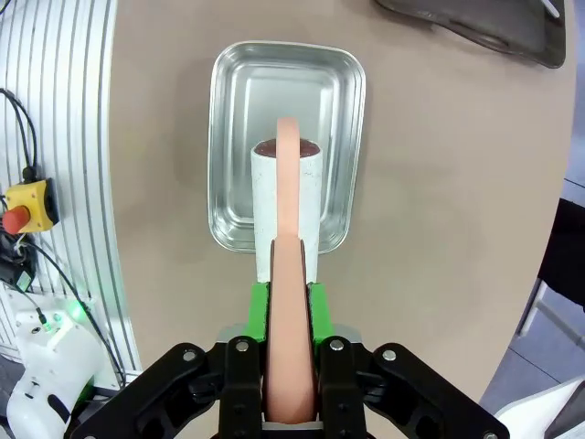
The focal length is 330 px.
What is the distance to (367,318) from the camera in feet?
1.324

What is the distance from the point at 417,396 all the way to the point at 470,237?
353 mm

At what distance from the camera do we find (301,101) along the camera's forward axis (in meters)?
0.309

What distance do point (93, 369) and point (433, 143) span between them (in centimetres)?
68.9

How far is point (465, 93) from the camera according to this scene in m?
0.319

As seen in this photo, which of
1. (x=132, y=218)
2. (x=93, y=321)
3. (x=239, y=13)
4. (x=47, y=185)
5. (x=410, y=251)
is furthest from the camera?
(x=93, y=321)

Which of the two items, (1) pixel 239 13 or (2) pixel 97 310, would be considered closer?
(1) pixel 239 13

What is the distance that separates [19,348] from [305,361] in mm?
656

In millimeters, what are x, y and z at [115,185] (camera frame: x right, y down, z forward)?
(-192, -42, 319)

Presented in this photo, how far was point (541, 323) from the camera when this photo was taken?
1440mm

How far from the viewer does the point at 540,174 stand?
36.1 cm

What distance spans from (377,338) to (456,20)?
1.330ft

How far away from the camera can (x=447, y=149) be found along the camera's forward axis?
1.114ft

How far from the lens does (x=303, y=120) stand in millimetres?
316

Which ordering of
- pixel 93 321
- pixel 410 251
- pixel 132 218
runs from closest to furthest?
pixel 132 218 → pixel 410 251 → pixel 93 321

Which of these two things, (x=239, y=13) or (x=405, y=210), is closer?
(x=239, y=13)

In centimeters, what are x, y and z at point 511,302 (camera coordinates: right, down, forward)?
(33.7, 12.1, 42.8)

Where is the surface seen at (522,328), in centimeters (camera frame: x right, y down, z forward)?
(134.1, 61.5, 155.8)

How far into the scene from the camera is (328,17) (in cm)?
28.4

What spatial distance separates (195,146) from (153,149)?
0.045 m

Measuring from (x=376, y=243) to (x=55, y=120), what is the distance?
20.12 inches

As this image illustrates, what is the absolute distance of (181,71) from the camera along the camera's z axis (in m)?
0.289

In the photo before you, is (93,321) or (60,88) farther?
(93,321)
